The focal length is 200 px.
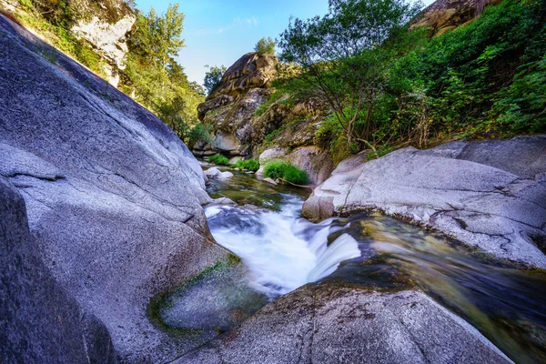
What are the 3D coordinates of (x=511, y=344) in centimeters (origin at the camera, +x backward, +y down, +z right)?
(-129, 104, 153)

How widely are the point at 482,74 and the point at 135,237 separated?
855cm

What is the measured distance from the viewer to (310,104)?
1313 cm

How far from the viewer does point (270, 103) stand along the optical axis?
16219mm

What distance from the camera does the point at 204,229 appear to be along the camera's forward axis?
2.77 meters

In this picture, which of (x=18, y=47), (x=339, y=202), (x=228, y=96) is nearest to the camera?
(x=18, y=47)

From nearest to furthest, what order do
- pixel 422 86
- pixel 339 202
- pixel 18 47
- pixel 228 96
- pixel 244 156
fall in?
1. pixel 18 47
2. pixel 339 202
3. pixel 422 86
4. pixel 244 156
5. pixel 228 96

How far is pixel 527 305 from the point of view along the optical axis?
178 centimetres

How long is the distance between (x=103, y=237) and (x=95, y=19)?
16.7 m

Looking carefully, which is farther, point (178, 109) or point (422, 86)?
point (178, 109)

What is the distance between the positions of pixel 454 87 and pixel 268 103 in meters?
12.9

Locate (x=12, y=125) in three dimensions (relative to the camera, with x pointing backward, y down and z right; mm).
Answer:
(-1987, -564, -2587)

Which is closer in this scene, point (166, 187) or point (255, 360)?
point (255, 360)

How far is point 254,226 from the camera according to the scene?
435 centimetres

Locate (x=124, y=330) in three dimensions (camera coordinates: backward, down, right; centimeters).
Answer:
(-143, 107, -107)

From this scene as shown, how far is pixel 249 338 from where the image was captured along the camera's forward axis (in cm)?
134

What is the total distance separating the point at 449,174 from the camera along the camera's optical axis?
3893 mm

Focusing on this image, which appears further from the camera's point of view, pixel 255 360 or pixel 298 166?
pixel 298 166

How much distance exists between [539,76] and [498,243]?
3515 mm

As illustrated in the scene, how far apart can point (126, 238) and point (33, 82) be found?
221 centimetres

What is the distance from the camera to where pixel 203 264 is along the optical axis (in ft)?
7.63

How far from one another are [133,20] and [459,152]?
66.7 ft

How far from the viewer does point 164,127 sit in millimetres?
7289
